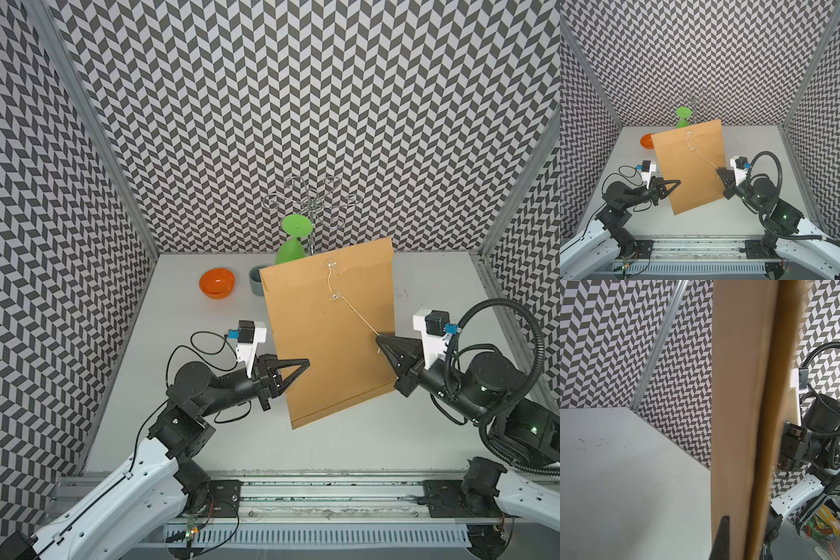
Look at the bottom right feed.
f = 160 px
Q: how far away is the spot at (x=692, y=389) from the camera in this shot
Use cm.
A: 77.7 cm
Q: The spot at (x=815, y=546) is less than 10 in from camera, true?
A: no
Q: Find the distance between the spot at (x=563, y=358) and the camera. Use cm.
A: 55.8 cm
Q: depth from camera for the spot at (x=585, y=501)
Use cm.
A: 38.4 cm
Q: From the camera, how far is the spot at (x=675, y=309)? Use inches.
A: 29.5 in
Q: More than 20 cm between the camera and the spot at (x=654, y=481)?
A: yes
